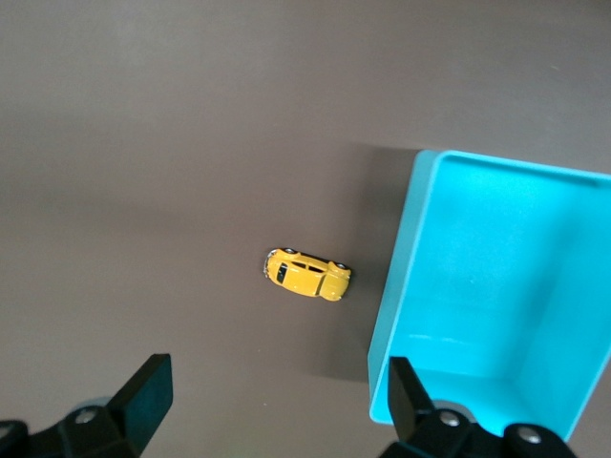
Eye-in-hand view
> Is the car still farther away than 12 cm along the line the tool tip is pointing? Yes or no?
Yes.
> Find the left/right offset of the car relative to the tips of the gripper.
Right 1.7 cm.
